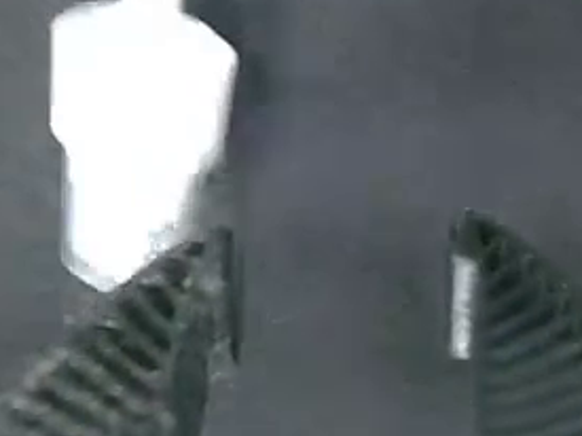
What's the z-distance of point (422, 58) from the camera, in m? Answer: 0.151 m
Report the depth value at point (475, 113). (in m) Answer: 0.156 m
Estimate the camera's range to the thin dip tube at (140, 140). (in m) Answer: 0.157 m
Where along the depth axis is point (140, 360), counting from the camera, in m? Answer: 0.108 m
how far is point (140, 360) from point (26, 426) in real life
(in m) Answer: 0.014 m
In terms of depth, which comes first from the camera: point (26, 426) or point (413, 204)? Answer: point (26, 426)
